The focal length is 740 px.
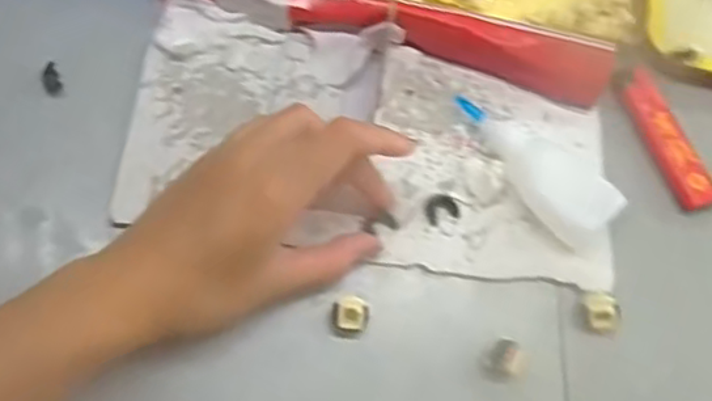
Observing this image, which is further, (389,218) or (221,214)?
(389,218)

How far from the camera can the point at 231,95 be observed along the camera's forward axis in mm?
377

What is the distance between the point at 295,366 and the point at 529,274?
120 millimetres

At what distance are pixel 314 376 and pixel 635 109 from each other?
21.2 centimetres

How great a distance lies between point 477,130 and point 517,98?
0.100 ft

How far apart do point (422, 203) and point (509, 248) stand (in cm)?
4.6

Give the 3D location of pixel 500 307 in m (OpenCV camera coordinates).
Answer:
(0.065, 0.048, 0.369)

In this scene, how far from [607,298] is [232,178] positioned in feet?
0.586

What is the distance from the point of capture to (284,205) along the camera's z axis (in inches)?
12.06

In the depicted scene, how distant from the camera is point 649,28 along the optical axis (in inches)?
16.24

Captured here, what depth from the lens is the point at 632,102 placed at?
401 millimetres

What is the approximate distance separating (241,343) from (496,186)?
0.473 feet

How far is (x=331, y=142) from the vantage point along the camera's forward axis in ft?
1.011

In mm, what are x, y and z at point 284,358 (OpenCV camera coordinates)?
(-34, 69, 340)

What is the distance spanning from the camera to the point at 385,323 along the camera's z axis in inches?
14.02

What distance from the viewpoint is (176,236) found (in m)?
0.302

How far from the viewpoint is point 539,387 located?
0.359 meters

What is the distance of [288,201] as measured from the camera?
0.307m

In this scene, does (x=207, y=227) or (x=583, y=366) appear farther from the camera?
(x=583, y=366)

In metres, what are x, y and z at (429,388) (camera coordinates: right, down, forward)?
(0.031, 0.083, 0.355)

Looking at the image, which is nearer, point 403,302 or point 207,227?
point 207,227
